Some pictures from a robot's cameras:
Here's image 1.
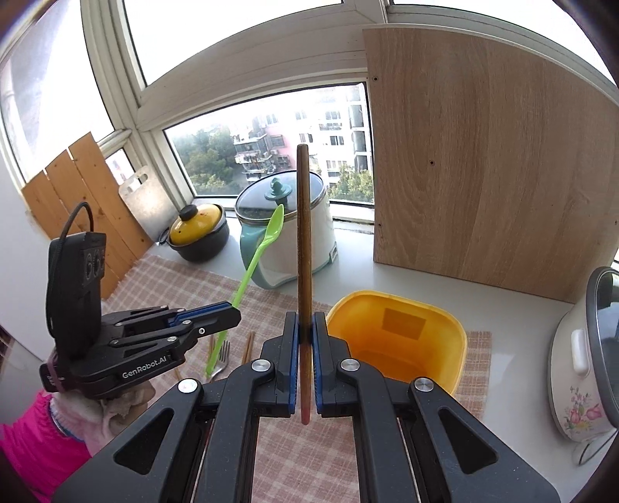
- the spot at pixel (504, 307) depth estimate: 30.9 cm
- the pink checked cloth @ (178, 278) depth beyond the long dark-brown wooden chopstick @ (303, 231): 41.5 cm
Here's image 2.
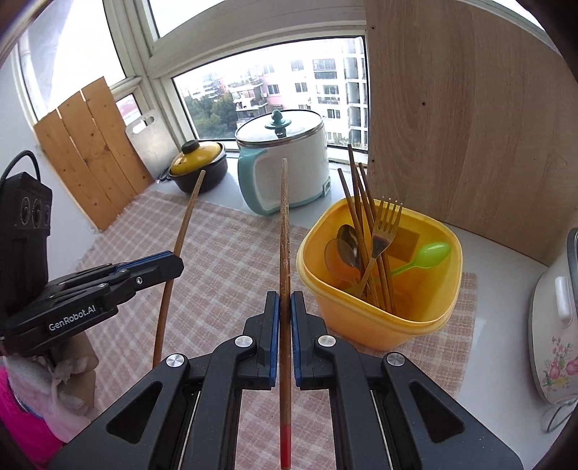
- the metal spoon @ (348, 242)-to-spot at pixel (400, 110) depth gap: 3.7 cm
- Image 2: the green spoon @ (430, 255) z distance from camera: 18.4 cm
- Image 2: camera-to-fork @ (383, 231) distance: 20.6 cm
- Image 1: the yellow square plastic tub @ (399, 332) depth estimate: 26.7 cm
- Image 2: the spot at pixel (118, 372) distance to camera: 26.0 cm
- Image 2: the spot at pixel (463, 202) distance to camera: 29.7 cm
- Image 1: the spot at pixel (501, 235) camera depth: 28.9 cm
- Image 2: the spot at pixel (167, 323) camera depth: 31.8 cm
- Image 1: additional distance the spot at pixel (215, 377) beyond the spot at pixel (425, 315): 12.1 cm
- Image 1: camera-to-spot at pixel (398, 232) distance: 38.9 cm
